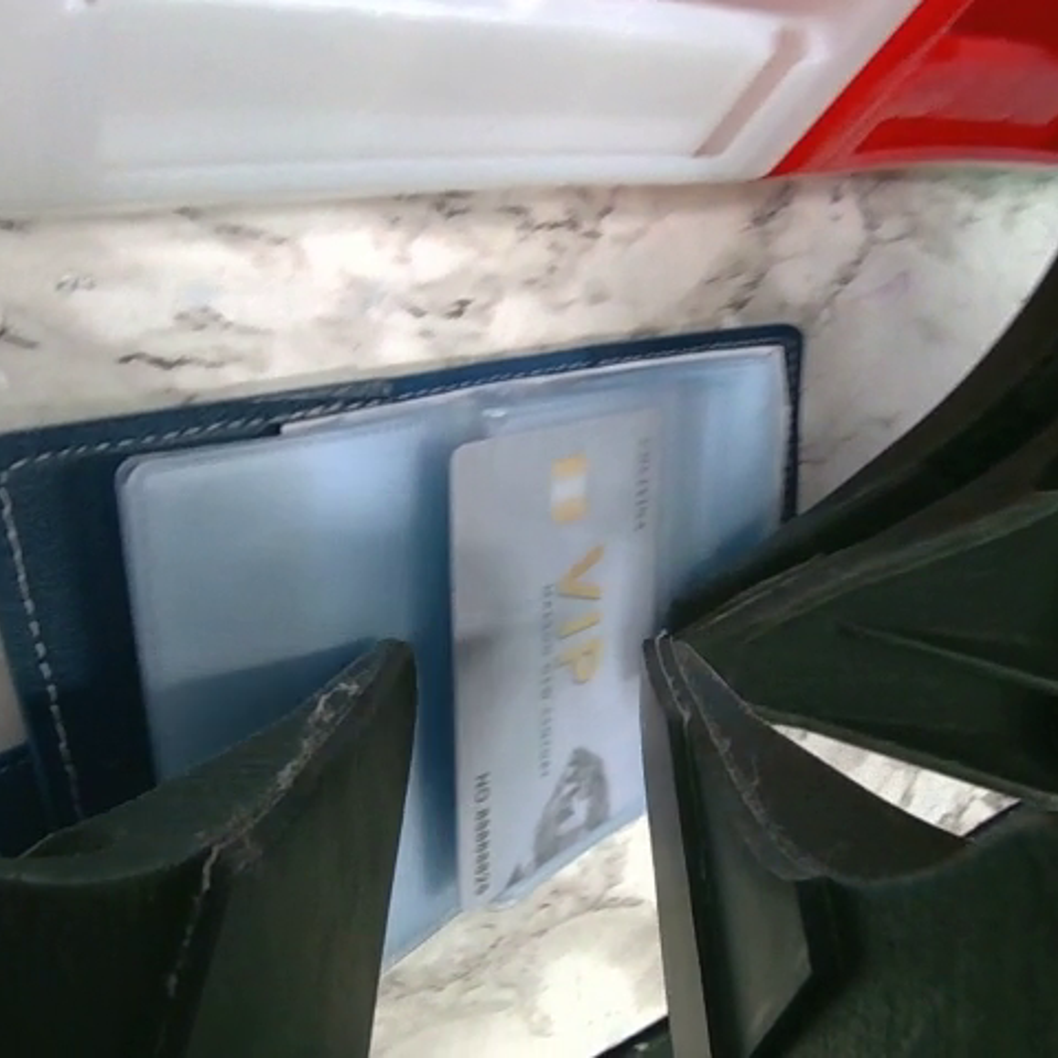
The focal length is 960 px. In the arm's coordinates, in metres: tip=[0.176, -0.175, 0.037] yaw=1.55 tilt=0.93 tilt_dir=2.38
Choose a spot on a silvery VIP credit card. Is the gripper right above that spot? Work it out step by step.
Silvery VIP credit card: at (552, 486)
Where the gripper would land: (463, 632)
Error right in the image ≈ 0.020 m
Error up in the image ≈ 0.023 m
Image right, in the arm's axes = (cos(yaw), sin(yaw)) = (cos(1.55), sin(1.55)) = (0.021, 1.000)
Image up, in the arm's axes = (-sin(yaw), cos(yaw)) = (-1.000, 0.021)
Move = error right * image right + error up * image up = 0.020 * (0.021, 1.000) + 0.023 * (-1.000, 0.021) = (-0.023, 0.020) m
Target = tip + move = (0.176, -0.175) + (-0.023, 0.020) = (0.153, -0.155) m
Distance to move = sqrt((-0.023)^2 + 0.020^2) = 0.030 m
Lined up (within 0.02 m)? 0.030 >= 0.02, so no
